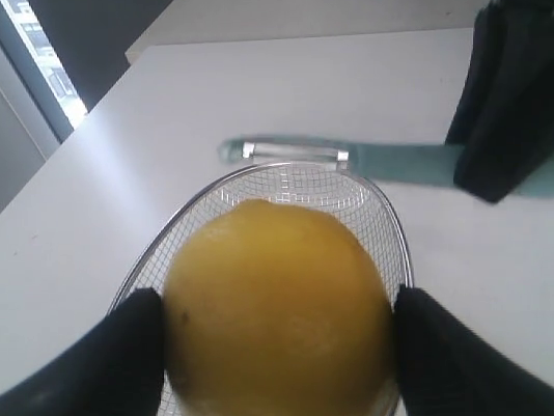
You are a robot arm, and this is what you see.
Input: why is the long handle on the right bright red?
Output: it isn't red, the handle is a teal green color.
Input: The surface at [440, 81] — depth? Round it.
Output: 24 inches.
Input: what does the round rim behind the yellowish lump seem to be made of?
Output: it looks like it's made of metal.
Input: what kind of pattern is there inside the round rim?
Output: it has a fine criss-cross mesh pattern.
